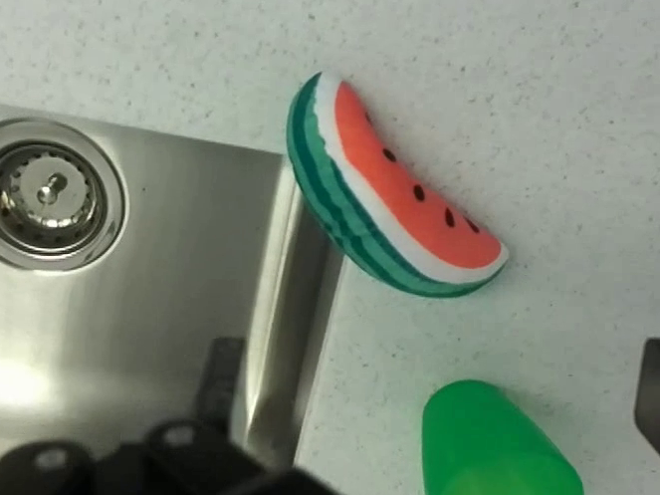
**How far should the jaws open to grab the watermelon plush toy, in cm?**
approximately 4.6 cm

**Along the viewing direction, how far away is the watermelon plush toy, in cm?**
approximately 33.1 cm

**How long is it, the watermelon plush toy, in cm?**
approximately 12.0 cm

